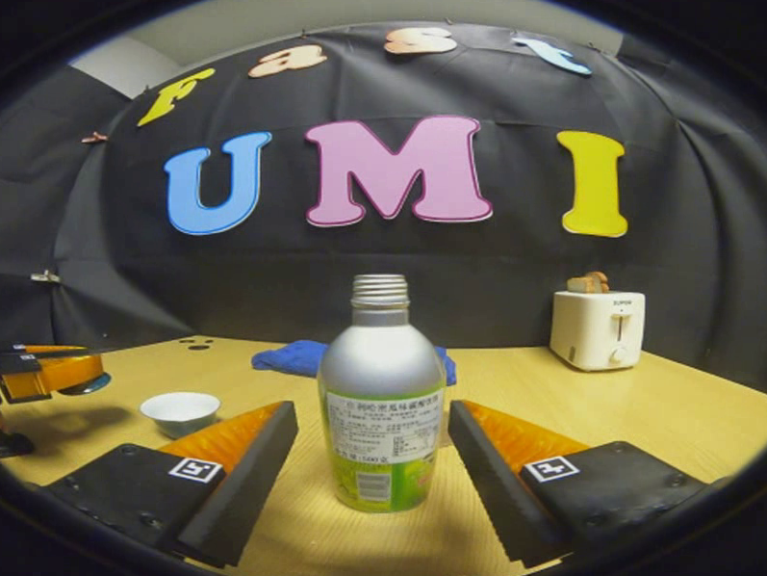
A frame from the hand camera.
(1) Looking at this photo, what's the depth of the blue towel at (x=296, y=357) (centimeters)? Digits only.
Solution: 55.2
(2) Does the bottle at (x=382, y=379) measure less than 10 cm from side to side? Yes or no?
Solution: Yes.
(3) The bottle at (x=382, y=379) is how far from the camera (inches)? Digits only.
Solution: 5.4
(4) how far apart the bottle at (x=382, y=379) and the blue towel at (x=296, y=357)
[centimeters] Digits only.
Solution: 44.8
